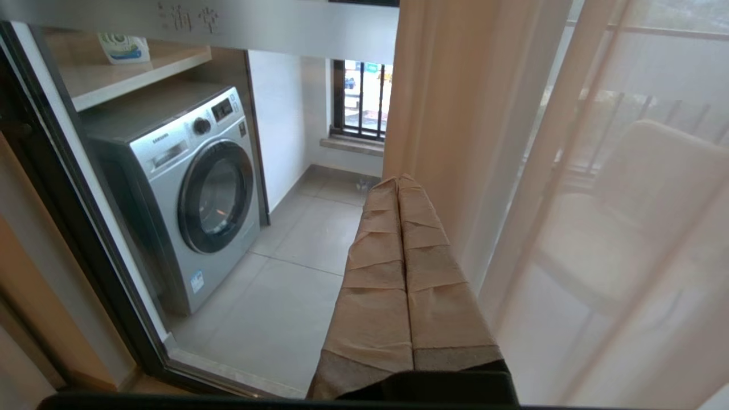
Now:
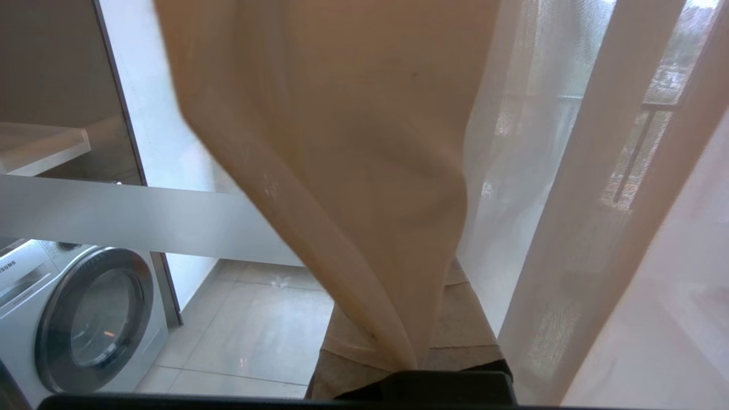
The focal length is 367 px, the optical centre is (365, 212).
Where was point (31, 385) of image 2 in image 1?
[176, 238]
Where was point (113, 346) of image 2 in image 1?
[224, 222]
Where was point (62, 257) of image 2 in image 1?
[196, 138]
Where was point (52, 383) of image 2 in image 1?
[189, 240]
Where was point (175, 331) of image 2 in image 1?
[265, 229]
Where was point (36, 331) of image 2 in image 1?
[178, 193]
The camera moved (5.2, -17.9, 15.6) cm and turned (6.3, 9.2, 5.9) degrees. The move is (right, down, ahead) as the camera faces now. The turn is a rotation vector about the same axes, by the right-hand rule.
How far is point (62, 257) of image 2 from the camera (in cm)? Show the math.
Same point in image 1: (196, 138)
Lens distortion: small
Without the rotation = (196, 138) rotated by (-6.3, -9.2, -5.9) degrees = (116, 197)
Shift in y = 197 - 257 = -60 px
Pixels from centre = 197 - 212 = -15 px
Depth = (focal length · move down - pixels from centre · move ahead) / shift = (367 · (-17.9) - (-15) · 15.6) / (-60) = (-6569.3 - (-234)) / (-60) = -6335.3 / (-60) = 105.6 cm
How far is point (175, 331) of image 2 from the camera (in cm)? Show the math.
Same point in image 1: (265, 229)
Lens distortion: small
Without the rotation = (265, 229) rotated by (-6.3, -9.2, -5.9) degrees = (201, 286)
Shift in y = 286 - 331 = -45 px
Pixels from centre = 286 - 212 = 74 px
Depth = (focal length · move down - pixels from centre · move ahead) / shift = (367 · (-17.9) - 74 · 15.6) / (-45) = (-6569.3 - 1154.4) / (-45) = -7723.7 / (-45) = 171.6 cm
